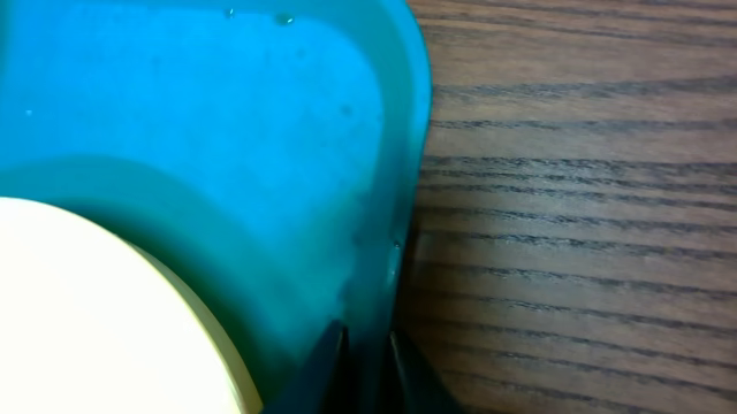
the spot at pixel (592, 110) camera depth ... 9.9 cm
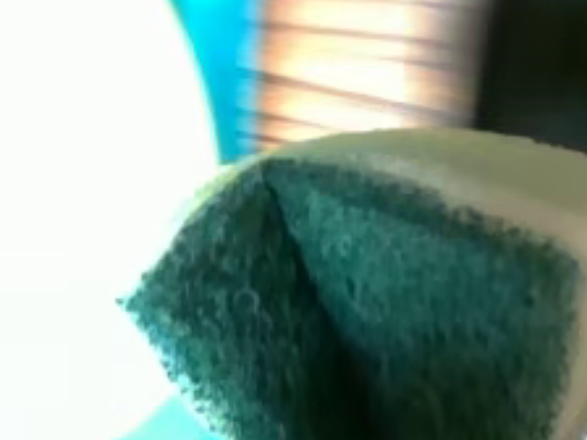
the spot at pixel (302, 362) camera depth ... 8.1 cm
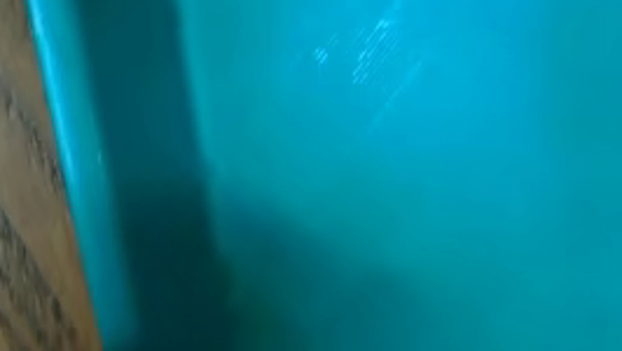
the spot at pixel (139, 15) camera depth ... 9.2 cm
